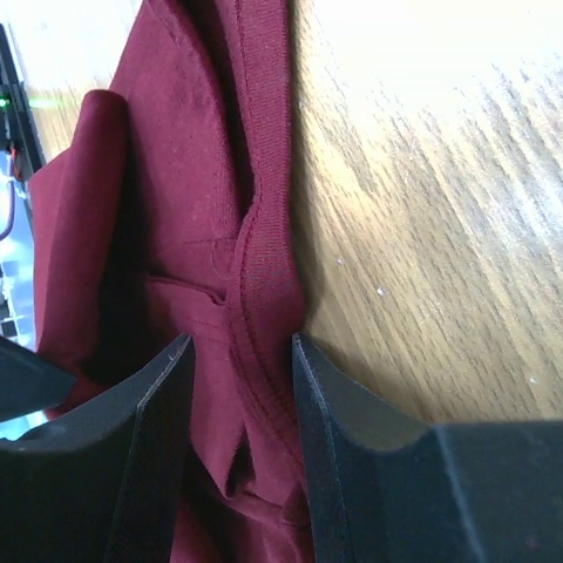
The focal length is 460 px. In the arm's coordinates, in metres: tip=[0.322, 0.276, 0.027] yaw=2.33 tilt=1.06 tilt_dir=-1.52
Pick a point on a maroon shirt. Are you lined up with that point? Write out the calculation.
Maroon shirt: pixel (258, 271)
Going straight down, the gripper lands at: (242, 344)
Offset right in the image ≈ 0.004 m
Offset up in the image ≈ 0.025 m
Image right, in the arm's axes = (cos(yaw), sin(yaw)) = (cos(2.33), sin(2.33)) = (-0.688, 0.725)
Image up, in the arm's axes = (-sin(yaw), cos(yaw)) = (-0.725, -0.688)
Move = offset right * image right + offset up * image up = 0.004 * (-0.688, 0.725) + 0.025 * (-0.725, -0.688) = (-0.021, -0.014) m
Goal = tip + move = (0.322, 0.276) + (-0.021, -0.014) = (0.301, 0.262) m
Length of the move = sqrt((-0.021)^2 + (-0.014)^2) = 0.025 m
Lined up (within 0.02 m)? 0.025 >= 0.02, so no
